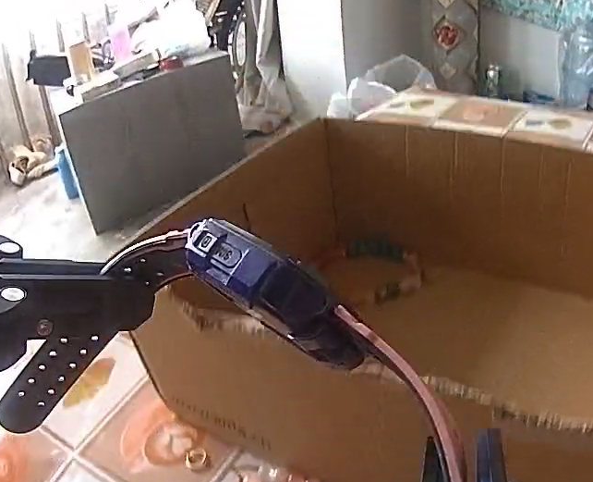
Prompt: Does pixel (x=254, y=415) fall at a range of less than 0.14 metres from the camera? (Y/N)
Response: N

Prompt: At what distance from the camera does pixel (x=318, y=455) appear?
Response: 0.27 metres

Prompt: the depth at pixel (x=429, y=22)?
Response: 2.11 metres

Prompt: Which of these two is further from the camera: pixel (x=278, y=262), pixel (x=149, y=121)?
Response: pixel (x=149, y=121)

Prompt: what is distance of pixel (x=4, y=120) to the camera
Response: 2.36 metres

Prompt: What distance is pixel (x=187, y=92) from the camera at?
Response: 1.67 metres

